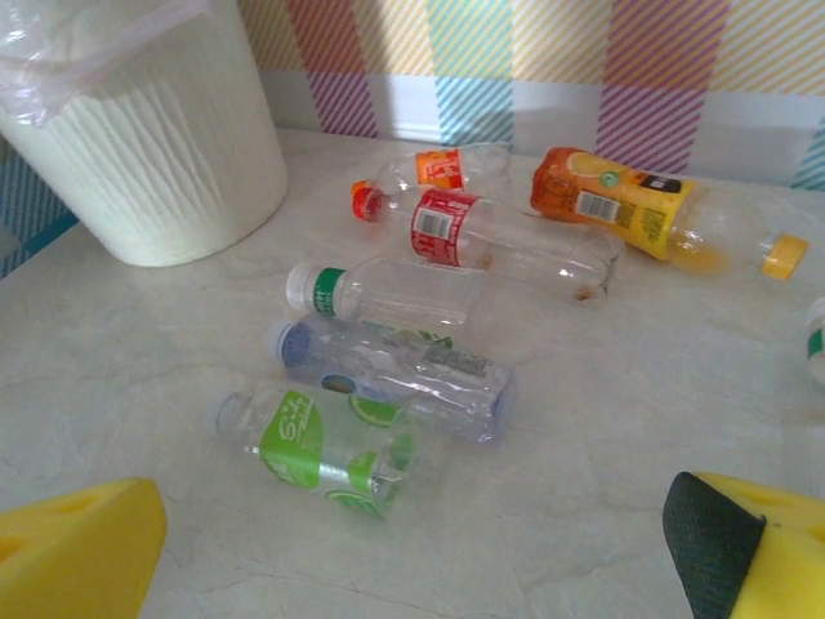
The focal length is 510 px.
1. If the orange juice bottle at column 645, row 213 were knocked straight sideways toward the farther of the photo's left and right edges, which edge would it head for, right or left? Format: JSON
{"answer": "left"}
2. If the image were rotated 180 degrees, which side of the green-labelled bottle at column 316, row 451 would the red-labelled bottle at column 496, row 243 be on, left or right? Format: JSON
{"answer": "left"}
3. Suppose the small orange bottle at column 438, row 168 slid a tiny bit right within the picture. Would its on-screen distance from the orange juice bottle at column 645, row 213 grow? Format: JSON
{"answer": "no"}
4. Would denying that the green-labelled bottle at column 316, row 451 is to the right of the red-labelled bottle at column 496, row 243 be a mistake? Format: JSON
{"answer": "no"}
5. If you spun the picture half a turn, which of the orange juice bottle at column 645, row 213 or the green-labelled bottle at column 316, row 451 would sit higher in the frame? Format: JSON
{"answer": "the green-labelled bottle"}
